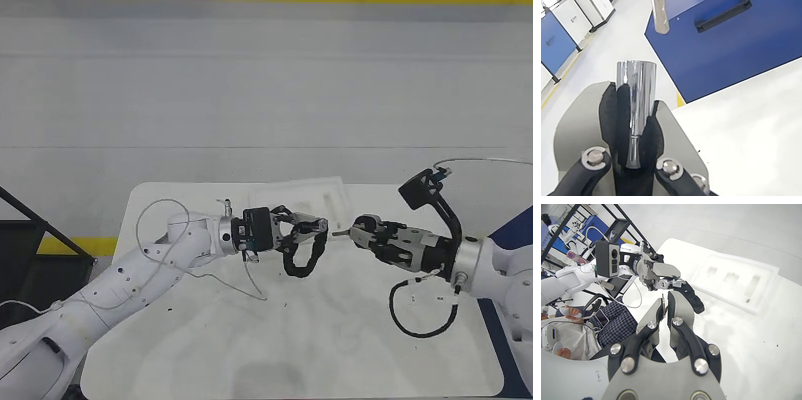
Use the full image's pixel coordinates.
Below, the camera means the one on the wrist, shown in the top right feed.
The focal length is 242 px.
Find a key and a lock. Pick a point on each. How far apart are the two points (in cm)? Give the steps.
Key: at (658, 5), depth ≈ 13.5 cm
Lock: at (635, 109), depth ≈ 11.8 cm
Difference in the image plane ≈ 6.0 cm
Depth difference = 13.5 - 11.8 = 1.7 cm
Total distance = √(difference in the image plane² + depth difference²) = √(6.0² + 1.7²) = 6.2 cm
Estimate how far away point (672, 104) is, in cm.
186.3
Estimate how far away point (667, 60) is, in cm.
70.8
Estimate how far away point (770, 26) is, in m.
0.60
